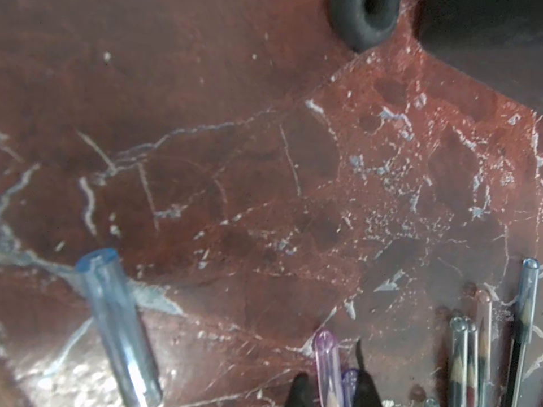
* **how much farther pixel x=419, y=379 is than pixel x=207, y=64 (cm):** 7.1
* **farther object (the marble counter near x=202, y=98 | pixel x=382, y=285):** pixel x=382, y=285
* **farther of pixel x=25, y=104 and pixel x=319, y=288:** pixel x=319, y=288
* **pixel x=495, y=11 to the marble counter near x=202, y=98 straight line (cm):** 9.4
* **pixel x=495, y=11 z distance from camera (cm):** 10.4
